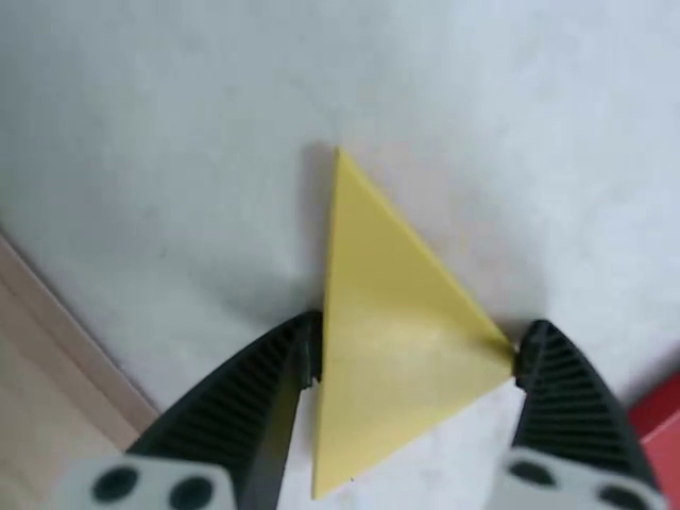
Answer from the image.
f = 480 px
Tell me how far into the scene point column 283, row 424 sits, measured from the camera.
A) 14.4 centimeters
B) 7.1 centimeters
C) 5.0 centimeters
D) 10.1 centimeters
D) 10.1 centimeters
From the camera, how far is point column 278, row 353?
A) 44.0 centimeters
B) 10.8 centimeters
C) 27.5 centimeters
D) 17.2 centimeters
B) 10.8 centimeters
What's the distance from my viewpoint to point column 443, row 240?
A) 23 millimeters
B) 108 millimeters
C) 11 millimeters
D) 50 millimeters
B) 108 millimeters
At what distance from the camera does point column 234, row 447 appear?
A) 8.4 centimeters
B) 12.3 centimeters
A) 8.4 centimeters
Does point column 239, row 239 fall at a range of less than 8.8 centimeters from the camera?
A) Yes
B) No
B) No
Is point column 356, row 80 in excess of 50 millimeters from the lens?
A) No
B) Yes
B) Yes
